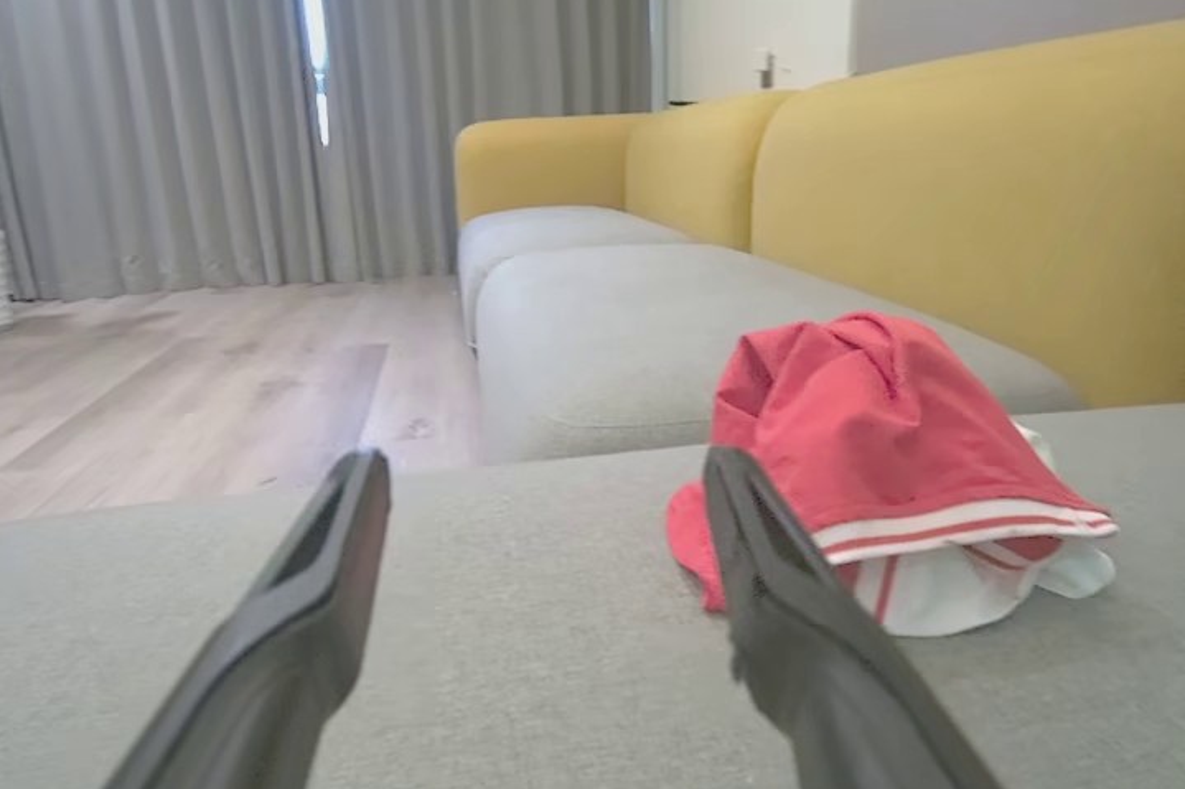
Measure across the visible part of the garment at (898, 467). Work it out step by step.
True size ≈ 15.3 cm
Edges: (768, 329), (1021, 598)
Size in pixels = sqrt((1021 - 768)^2 + (598 - 329)^2) = 369 px
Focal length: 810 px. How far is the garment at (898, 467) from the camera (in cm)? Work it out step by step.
Depth = focal length * true size / size in pixels = 810 * 15.3 / 369 = 33.6 cm
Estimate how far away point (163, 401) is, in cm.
205.1
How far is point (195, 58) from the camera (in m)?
3.48
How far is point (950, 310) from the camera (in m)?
1.05
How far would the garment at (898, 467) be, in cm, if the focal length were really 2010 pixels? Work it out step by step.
Depth = focal length * true size / size in pixels = 2010 * 15.3 / 369 = 83.3 cm
